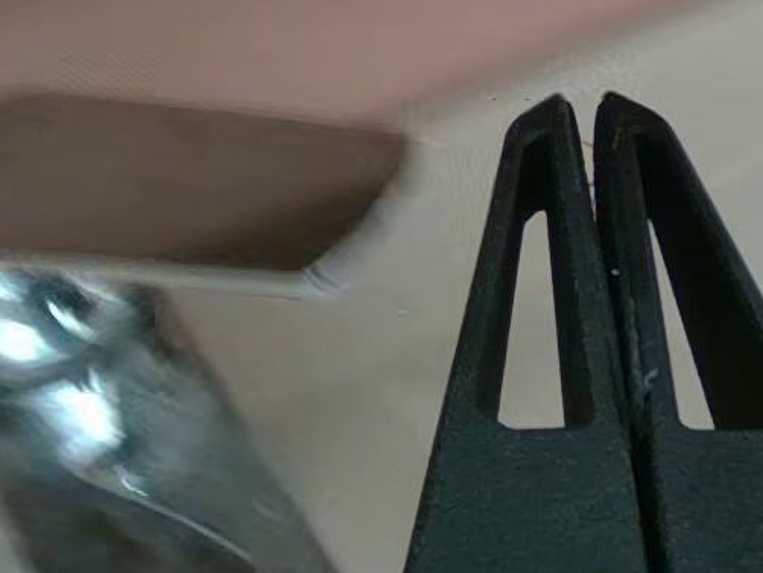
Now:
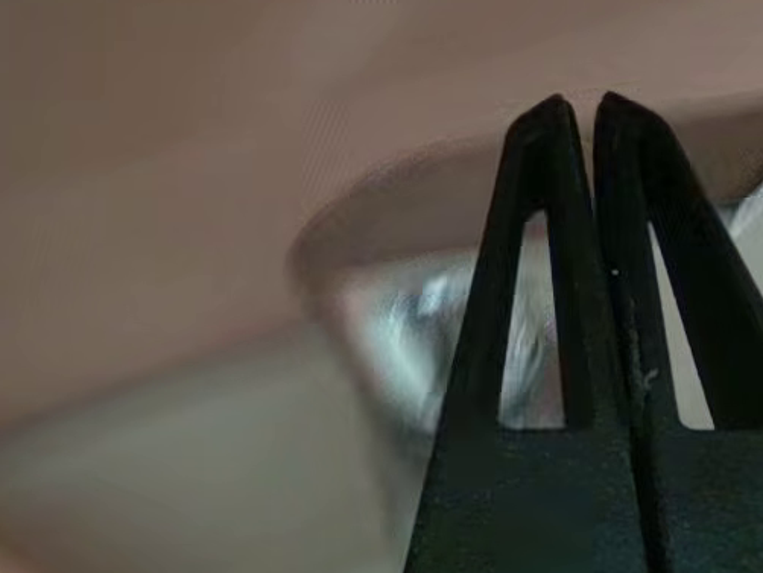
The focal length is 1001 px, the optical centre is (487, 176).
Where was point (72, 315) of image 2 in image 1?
out of view
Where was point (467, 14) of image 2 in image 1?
out of view
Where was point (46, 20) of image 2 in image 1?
out of view
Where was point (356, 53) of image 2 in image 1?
out of view
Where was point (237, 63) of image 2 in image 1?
out of view
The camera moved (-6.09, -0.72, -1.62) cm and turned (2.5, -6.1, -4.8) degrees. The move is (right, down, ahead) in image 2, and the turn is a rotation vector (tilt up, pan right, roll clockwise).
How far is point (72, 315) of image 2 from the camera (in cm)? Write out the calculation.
Same point in image 1: out of view, so can't triangulate
Depth ≈ 24.2 cm
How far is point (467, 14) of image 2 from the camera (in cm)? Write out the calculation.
Same point in image 1: out of view, so can't triangulate
Depth ≈ 24.2 cm
